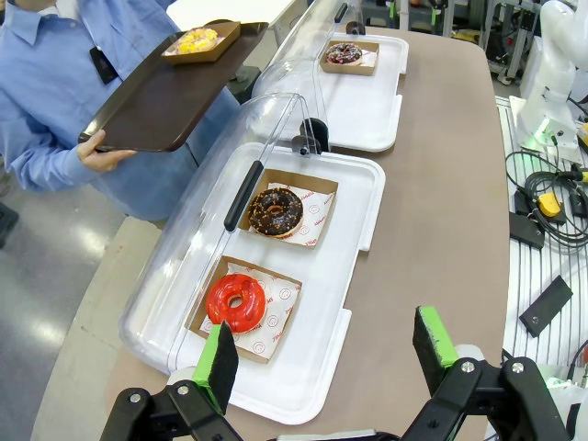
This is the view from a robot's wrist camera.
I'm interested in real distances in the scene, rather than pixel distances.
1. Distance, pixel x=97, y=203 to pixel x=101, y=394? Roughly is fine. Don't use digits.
One hundred seventeen centimetres
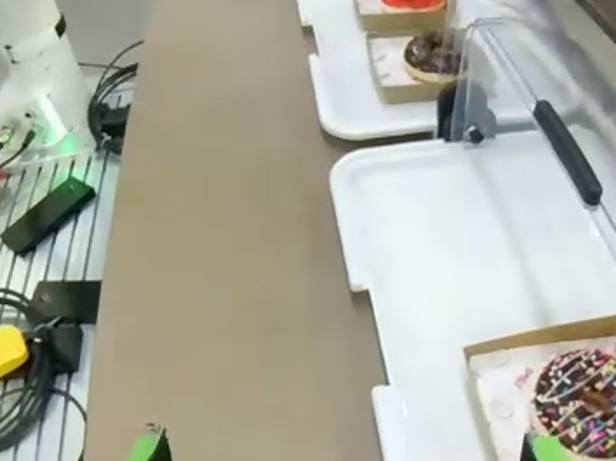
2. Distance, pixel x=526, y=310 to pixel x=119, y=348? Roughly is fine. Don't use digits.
Thirty-six centimetres
